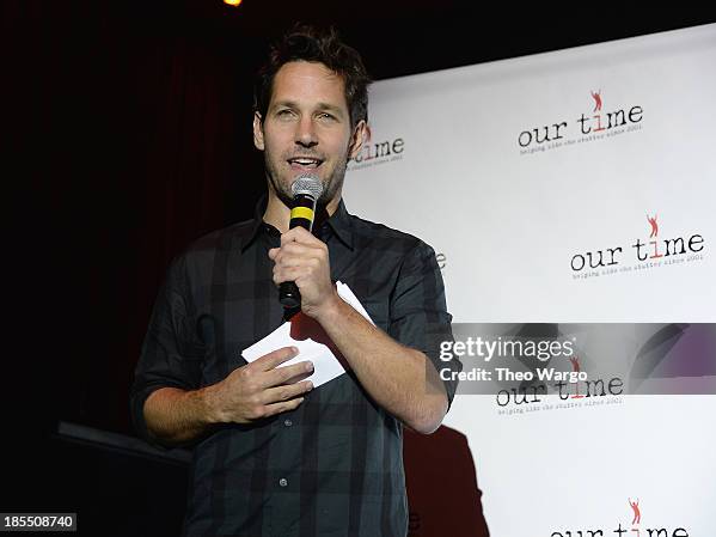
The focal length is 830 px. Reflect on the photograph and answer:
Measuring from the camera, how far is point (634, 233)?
314 centimetres

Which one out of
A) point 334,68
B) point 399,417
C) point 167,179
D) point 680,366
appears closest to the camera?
point 399,417

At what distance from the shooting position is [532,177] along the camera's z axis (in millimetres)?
3366

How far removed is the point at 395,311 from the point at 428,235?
1.89m

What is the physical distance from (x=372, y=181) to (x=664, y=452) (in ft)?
5.32

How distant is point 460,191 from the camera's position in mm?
3472

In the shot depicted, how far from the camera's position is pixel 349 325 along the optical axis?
4.51ft

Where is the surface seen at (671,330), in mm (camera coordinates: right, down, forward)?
(1134, 225, 3001)

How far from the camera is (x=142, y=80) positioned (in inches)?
151

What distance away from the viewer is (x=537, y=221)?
3317 mm

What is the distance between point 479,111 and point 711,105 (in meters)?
0.91

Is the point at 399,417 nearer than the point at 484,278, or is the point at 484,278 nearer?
the point at 399,417

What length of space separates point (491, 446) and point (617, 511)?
494 millimetres

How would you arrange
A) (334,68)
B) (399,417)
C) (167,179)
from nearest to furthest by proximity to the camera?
(399,417), (334,68), (167,179)

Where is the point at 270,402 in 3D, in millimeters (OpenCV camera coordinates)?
(-149, 228, 1412)

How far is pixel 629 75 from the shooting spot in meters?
3.32

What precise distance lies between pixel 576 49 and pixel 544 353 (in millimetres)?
1288

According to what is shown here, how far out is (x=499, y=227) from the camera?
337 cm

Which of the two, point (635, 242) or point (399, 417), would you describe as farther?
point (635, 242)

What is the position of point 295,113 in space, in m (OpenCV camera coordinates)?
(-0.13, -0.32, 1.70)

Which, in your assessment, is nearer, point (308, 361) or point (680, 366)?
point (308, 361)

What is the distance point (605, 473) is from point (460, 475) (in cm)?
54

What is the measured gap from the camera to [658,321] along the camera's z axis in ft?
9.94
